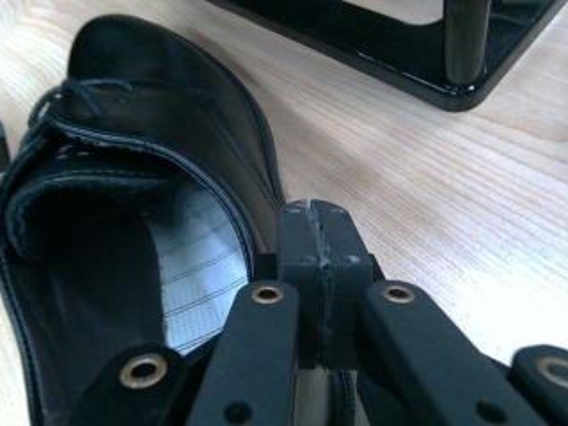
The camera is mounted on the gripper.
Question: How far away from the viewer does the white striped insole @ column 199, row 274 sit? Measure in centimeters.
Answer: 19.4 centimeters

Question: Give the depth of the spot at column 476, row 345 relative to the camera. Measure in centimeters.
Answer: 14.5 centimeters

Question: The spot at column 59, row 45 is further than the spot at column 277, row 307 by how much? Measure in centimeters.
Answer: 26.4 centimeters

